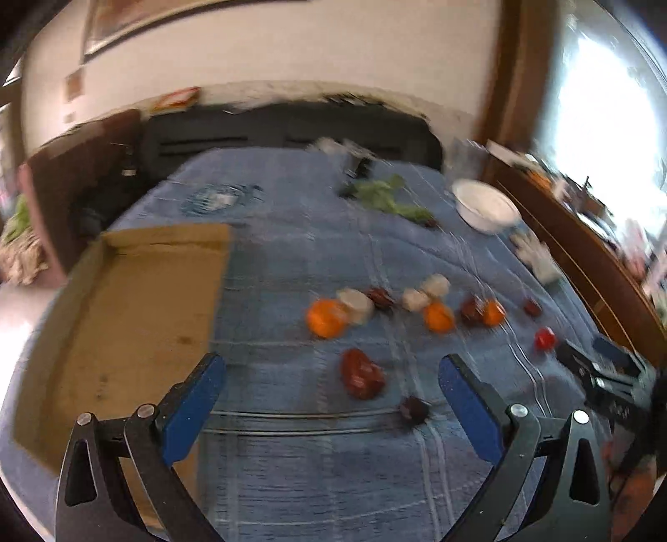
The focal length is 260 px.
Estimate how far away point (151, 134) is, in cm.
108.4
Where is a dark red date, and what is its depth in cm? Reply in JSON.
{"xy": [362, 374], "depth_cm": 18.9}
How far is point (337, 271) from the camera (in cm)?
30.5
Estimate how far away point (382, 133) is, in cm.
119.3
